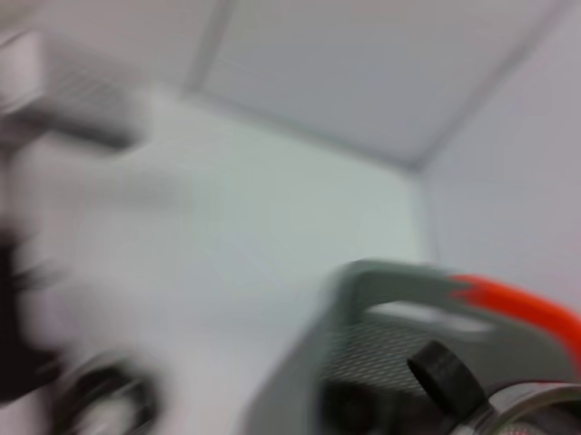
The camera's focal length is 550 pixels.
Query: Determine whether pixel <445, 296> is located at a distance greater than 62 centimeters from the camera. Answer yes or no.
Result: no
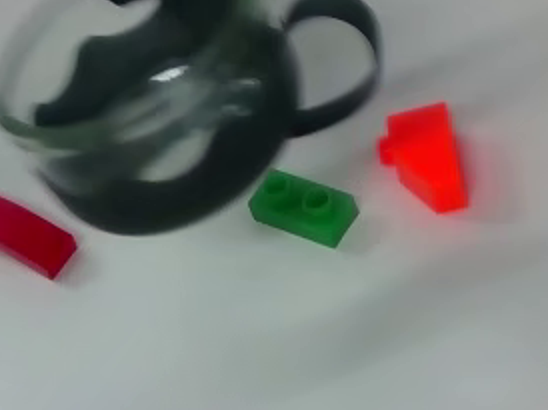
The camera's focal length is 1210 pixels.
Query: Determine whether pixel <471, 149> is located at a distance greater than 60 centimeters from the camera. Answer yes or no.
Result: no
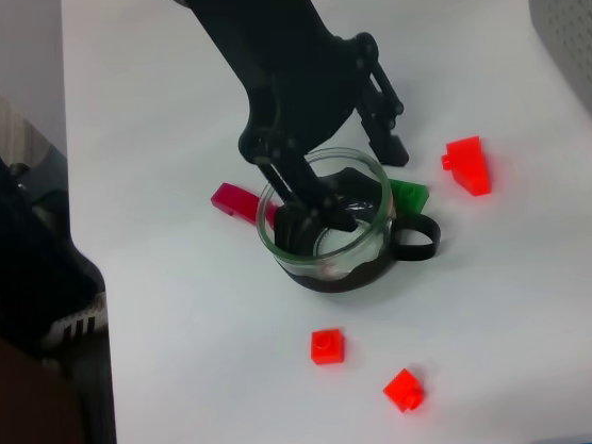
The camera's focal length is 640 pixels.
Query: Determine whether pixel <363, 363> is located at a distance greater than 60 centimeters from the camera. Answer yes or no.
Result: no
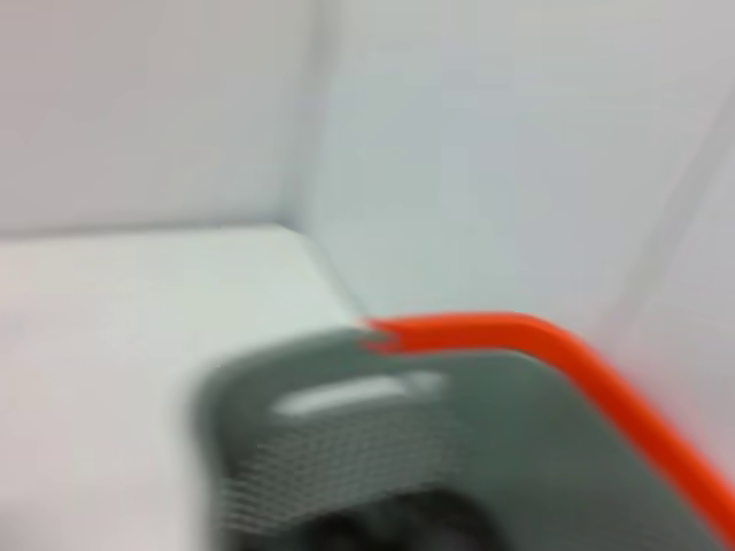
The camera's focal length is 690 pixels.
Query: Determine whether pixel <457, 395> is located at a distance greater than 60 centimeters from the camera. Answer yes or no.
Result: no
